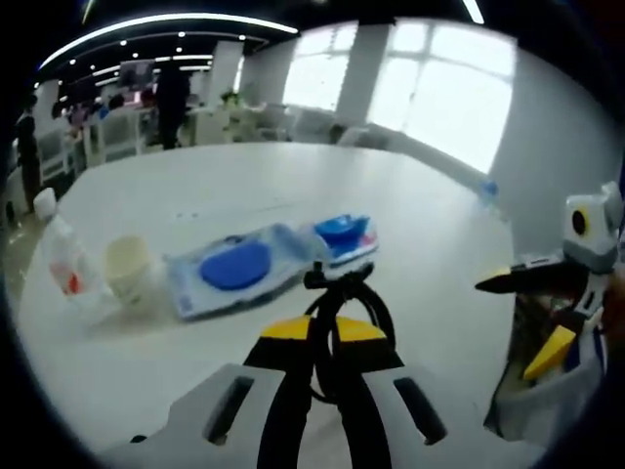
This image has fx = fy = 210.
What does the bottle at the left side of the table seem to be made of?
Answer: Clear plastic
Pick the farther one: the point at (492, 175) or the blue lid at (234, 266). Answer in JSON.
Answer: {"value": "point at (492, 175)"}
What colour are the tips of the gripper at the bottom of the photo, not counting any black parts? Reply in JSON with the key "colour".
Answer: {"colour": "yellow"}
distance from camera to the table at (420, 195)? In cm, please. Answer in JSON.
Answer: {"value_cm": 78}
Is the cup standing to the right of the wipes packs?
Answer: No, it's to their left.
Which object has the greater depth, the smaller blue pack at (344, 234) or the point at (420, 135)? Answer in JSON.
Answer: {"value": "point at (420, 135)"}
